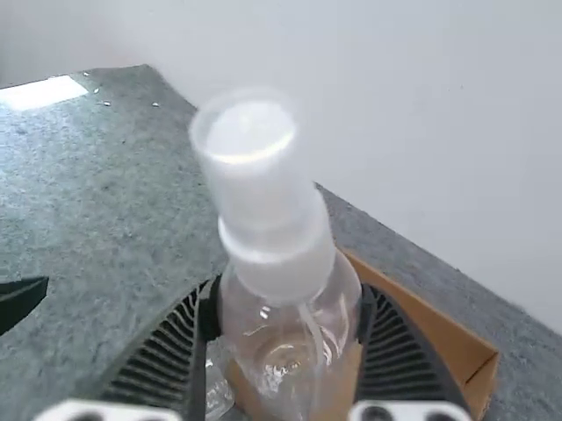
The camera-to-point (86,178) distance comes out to 44.0 cm.
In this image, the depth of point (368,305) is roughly 11.5 cm.
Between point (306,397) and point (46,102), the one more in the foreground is point (306,397).
